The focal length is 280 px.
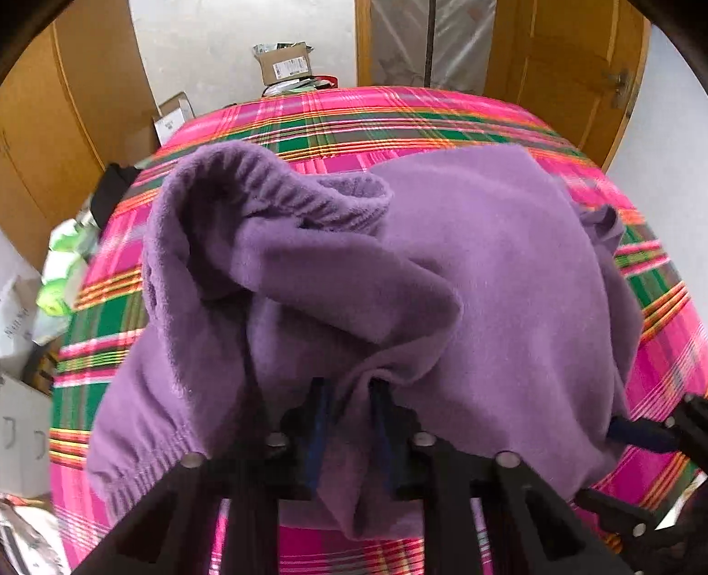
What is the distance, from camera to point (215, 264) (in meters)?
0.11

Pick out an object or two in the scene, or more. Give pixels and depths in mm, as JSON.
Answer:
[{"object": "pink plaid bed cover", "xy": [444, 115], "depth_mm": 359}, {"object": "purple fleece garment", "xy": [353, 275], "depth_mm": 108}]

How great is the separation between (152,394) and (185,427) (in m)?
0.03

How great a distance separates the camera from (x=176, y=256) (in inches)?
3.35

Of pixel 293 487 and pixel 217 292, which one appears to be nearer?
pixel 293 487

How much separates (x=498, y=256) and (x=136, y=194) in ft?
1.27

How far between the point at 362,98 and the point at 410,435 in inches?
19.33

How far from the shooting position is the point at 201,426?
0.271ft

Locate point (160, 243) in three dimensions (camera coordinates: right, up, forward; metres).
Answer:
(-0.061, 0.015, 0.073)

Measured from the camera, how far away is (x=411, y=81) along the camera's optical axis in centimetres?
126.3

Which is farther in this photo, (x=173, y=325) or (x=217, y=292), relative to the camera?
(x=217, y=292)

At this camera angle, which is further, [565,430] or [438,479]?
[565,430]

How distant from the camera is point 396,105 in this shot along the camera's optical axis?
1.245 ft

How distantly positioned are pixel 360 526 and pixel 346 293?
97 mm

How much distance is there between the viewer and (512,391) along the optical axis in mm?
96

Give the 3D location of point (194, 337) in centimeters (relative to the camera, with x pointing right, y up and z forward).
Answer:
(-5.9, -1.8, 9.2)

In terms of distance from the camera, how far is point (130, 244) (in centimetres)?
21.0

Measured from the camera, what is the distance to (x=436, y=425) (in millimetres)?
99
